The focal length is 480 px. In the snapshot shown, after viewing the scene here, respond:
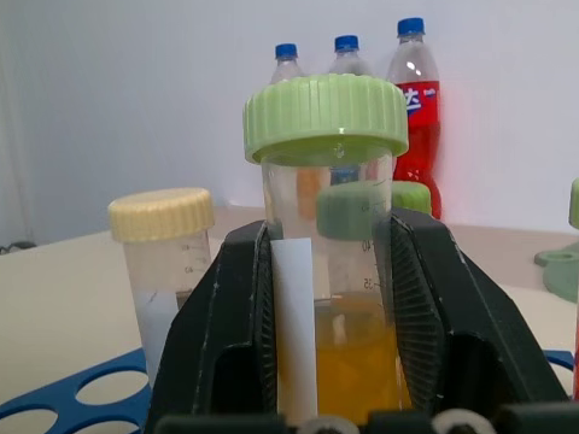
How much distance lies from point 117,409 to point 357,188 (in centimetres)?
13.8

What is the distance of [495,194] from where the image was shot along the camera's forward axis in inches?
22.20

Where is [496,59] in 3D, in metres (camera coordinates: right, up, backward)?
(0.232, 0.176, -0.536)

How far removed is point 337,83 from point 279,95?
0.033 ft

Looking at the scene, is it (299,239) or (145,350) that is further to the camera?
(145,350)

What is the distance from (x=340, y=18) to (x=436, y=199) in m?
0.273

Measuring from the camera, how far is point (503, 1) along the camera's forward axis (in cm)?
51.9

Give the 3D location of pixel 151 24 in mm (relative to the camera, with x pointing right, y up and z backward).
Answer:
(-257, 359, -892)

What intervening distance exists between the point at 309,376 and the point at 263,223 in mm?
32

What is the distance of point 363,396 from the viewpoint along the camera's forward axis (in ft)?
0.287

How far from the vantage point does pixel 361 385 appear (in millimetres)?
87

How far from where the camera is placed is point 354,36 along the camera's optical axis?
60.3 cm

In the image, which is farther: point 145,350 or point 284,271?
point 145,350

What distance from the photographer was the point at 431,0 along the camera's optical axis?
1.856 ft

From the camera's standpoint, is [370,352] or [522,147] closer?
[370,352]

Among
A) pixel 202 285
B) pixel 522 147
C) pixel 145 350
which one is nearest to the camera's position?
pixel 202 285

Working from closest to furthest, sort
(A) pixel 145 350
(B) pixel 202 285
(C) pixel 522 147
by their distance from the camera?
(B) pixel 202 285 → (A) pixel 145 350 → (C) pixel 522 147

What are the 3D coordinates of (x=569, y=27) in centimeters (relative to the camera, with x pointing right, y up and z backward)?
(28.5, 19.3, -48.6)

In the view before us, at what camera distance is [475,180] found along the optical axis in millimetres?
575

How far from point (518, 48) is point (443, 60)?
0.083 meters

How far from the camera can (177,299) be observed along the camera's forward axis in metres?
0.158

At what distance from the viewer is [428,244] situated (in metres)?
0.084

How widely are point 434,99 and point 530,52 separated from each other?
0.352ft
